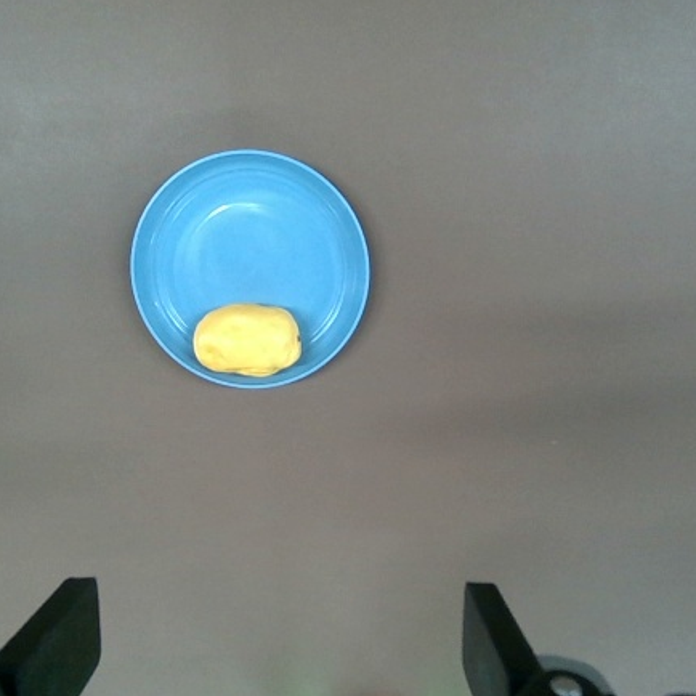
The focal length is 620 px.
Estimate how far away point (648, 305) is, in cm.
54.8
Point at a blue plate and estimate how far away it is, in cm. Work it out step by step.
Location: (247, 225)
Endpoints: (132, 269), (368, 269)
Span in pixels = 368 - 132 = 236 px
Physical span ≈ 19.7 cm
Depth = focal length * physical span / span in pixels = 620 * 19.7 / 236 = 51.8 cm
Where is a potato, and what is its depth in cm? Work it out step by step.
Location: (250, 340)
Endpoints: (194, 339), (300, 339)
Span in pixels = 300 - 194 = 106 px
Physical span ≈ 8.7 cm
Depth = focal length * physical span / span in pixels = 620 * 8.7 / 106 = 50.9 cm
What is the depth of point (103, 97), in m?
0.501
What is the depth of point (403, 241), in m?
0.534
